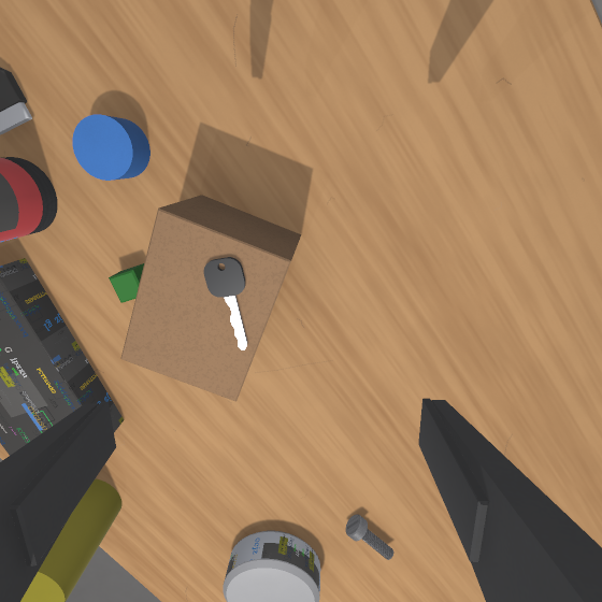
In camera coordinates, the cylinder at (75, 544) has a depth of 30.6 cm.
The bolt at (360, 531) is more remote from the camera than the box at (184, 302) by 12.0 cm.
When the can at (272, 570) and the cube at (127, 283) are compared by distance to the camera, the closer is the cube.
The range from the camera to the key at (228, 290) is 20.5 cm.
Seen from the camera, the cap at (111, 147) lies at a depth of 23.3 cm.
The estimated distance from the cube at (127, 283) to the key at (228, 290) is 10.2 cm.
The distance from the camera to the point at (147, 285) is 21.0 cm.
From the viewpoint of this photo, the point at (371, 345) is 29.2 cm away.
